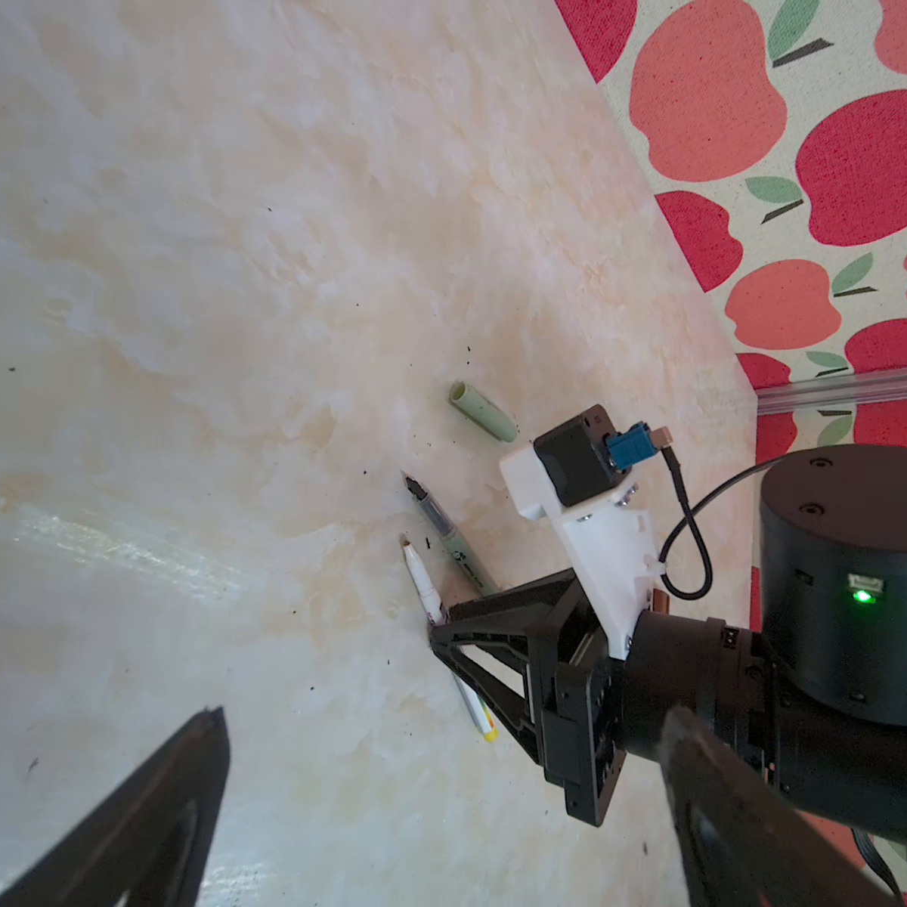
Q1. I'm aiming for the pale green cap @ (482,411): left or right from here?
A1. right

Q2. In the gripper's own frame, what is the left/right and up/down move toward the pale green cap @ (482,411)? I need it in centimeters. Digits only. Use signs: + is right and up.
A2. [2.8, -3.8]

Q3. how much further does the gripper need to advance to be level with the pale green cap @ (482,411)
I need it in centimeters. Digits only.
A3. 23.0

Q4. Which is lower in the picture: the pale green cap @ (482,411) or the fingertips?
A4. the fingertips

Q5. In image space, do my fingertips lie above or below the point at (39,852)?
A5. above

